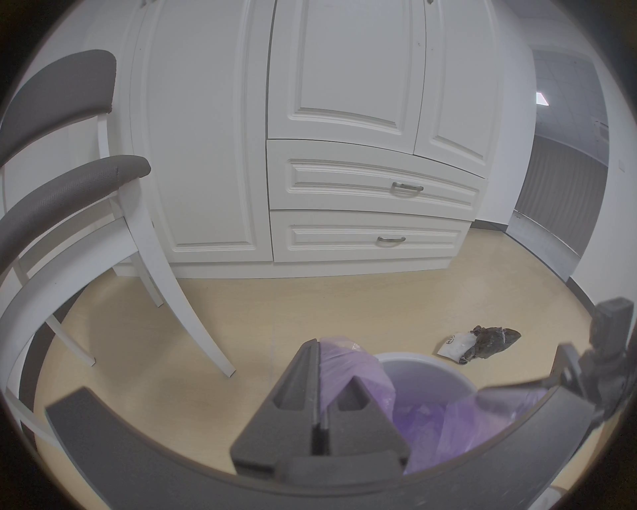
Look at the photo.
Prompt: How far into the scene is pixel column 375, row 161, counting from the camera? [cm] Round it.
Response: 41 centimeters.

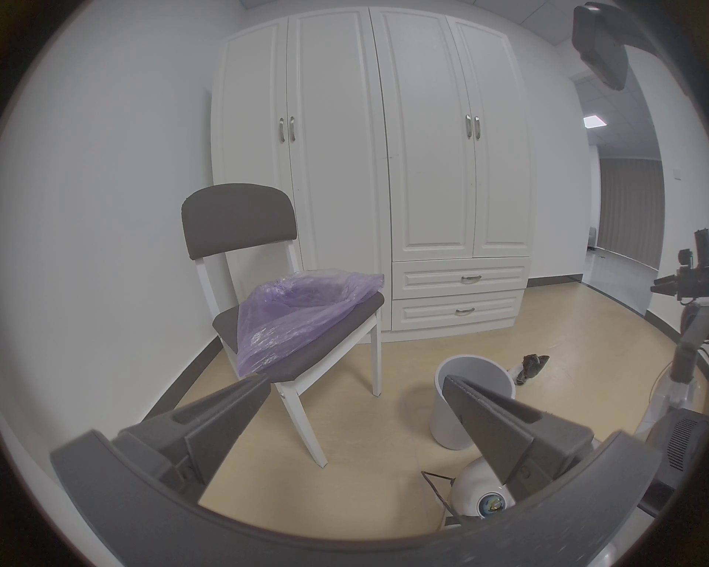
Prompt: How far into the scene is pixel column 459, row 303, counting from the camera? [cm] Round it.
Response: 90 centimeters.

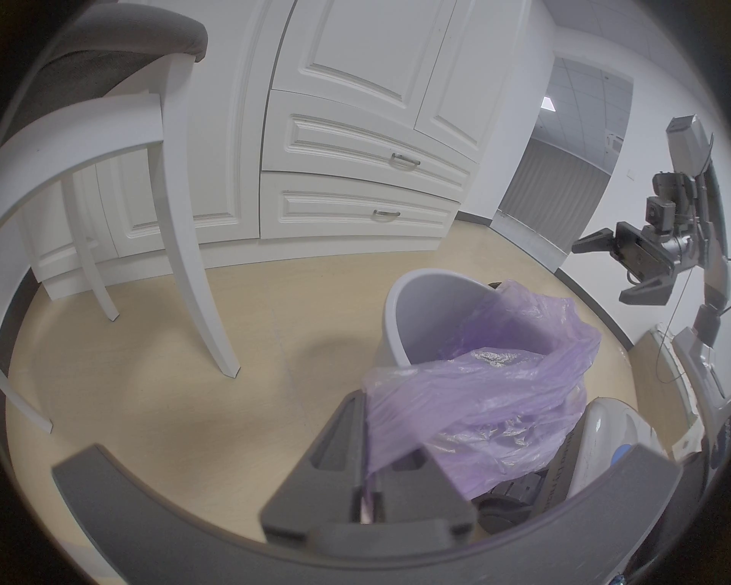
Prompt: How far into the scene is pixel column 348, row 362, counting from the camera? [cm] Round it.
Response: 38 centimeters.

